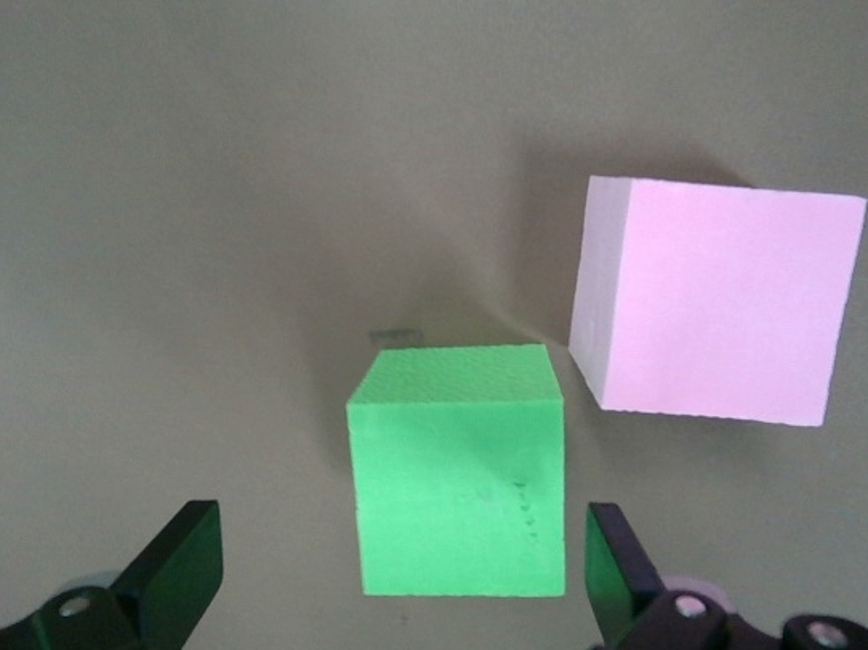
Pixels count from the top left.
- If the camera were level and pointing due south, would the pink cube at pixel x=713, y=288 be toward the west or east?
= west
- If pixels are streamed from the bottom row upward, does the pink cube at pixel x=713, y=288 arrive after the green block at pixel x=457, y=431?
= yes
- Pulling the pink cube at pixel x=713, y=288 to centre it in the picture: is the trailing edge its left or right side?
= right
